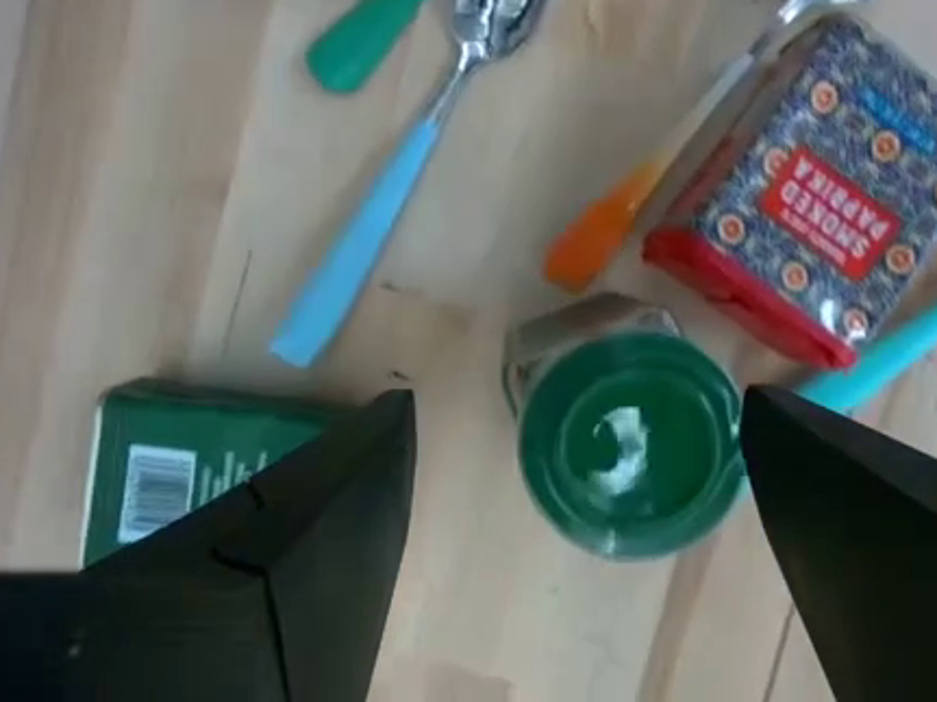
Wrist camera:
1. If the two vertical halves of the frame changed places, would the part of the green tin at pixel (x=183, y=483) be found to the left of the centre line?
no
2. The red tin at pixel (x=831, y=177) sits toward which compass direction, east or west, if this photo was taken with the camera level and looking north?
east
